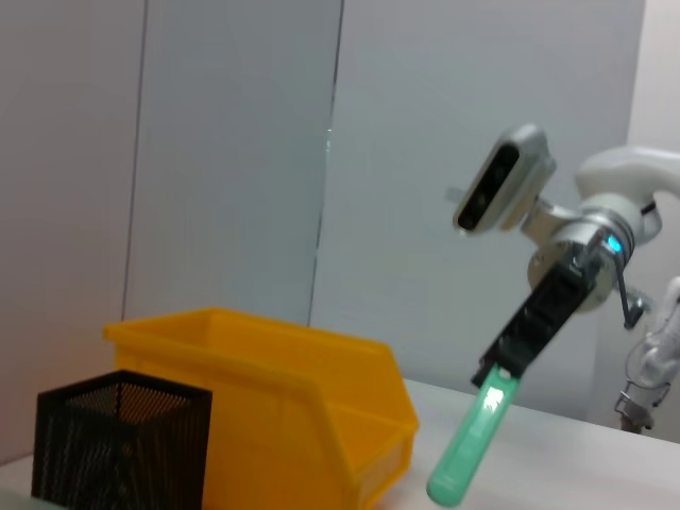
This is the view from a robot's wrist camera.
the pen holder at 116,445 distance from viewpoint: 34cm
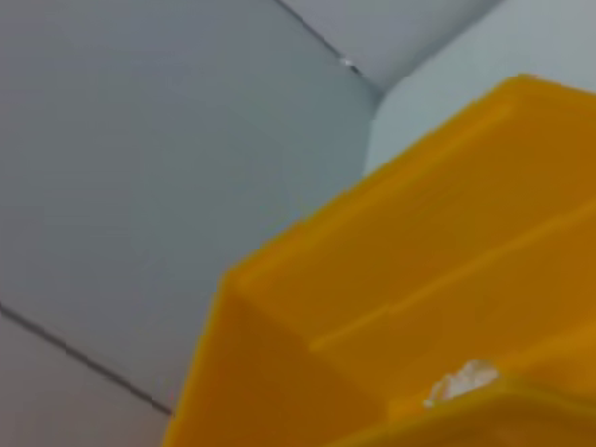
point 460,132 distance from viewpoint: 32cm
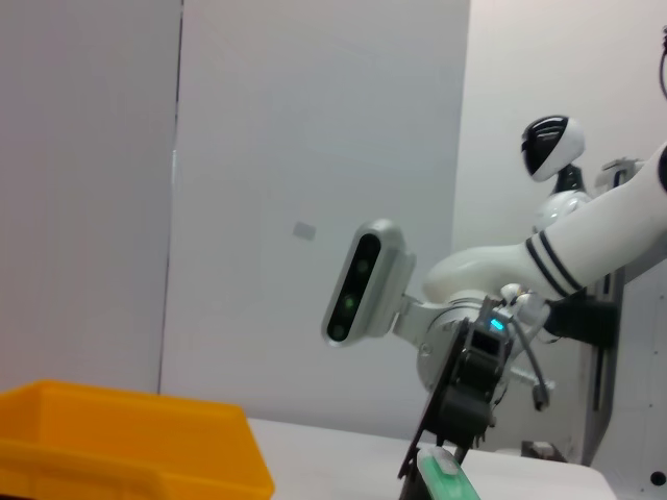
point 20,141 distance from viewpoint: 61cm
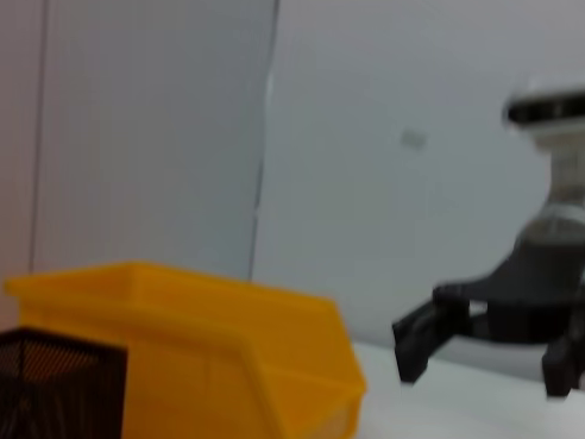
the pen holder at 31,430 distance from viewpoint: 34cm
